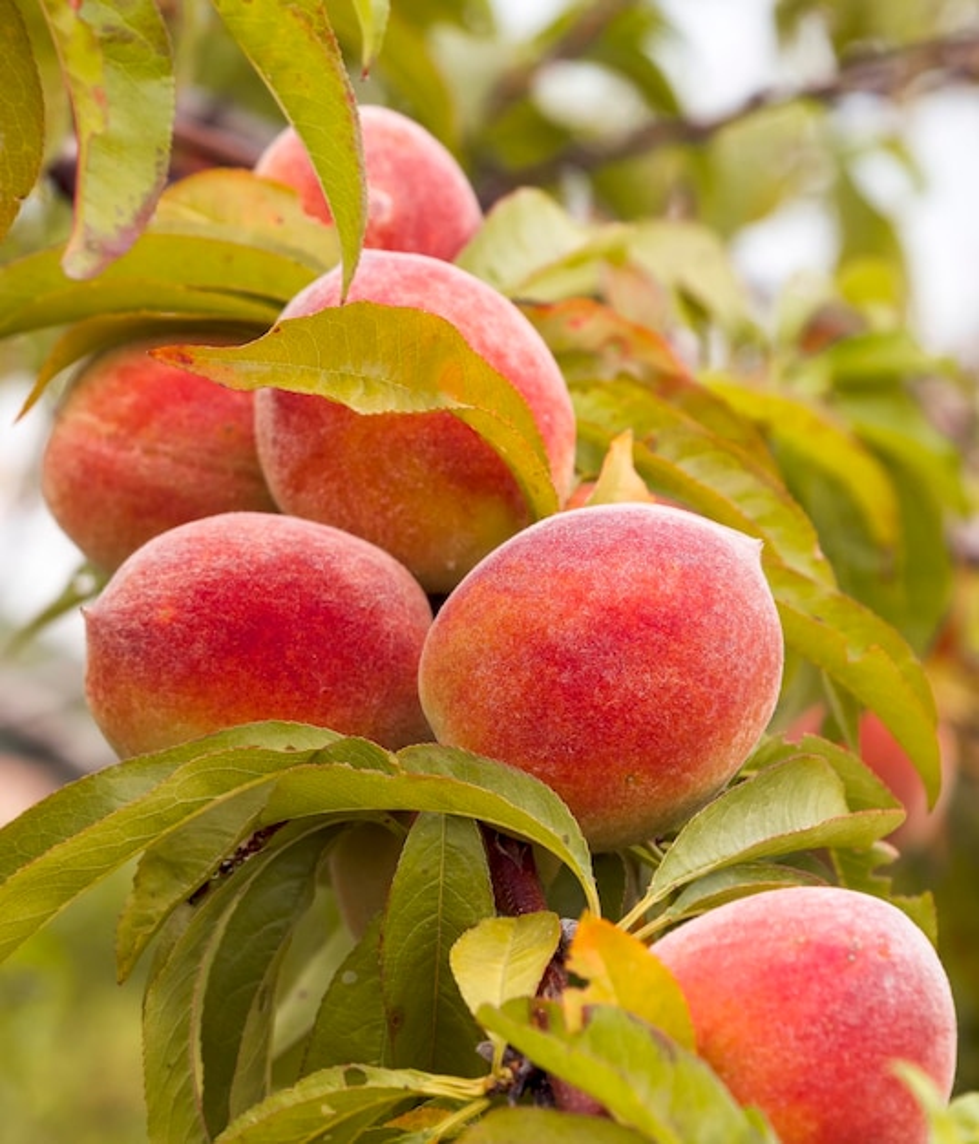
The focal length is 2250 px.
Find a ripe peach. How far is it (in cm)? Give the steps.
Location: (612, 664)
Opposite edges: (419, 671), (780, 653)
Apparent size = √((780 - 419)² + (671 - 653)²) = 361 px
True size ≈ 7.1 cm
Distance = focal length · true size / apparent size = 2250 · 7.1 / 361 = 44.3 cm
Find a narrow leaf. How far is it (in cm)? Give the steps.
Location: (386, 375)
Opposite edges: (163, 349), (536, 426)
Apparent size = √((536 - 163)² + (426 - 349)²) = 381 px
True size ≈ 7.8 cm
Distance = focal length · true size / apparent size = 2250 · 7.8 / 381 = 46.1 cm
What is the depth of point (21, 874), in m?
0.428
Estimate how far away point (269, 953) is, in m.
0.496
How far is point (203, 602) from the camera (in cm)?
46.3
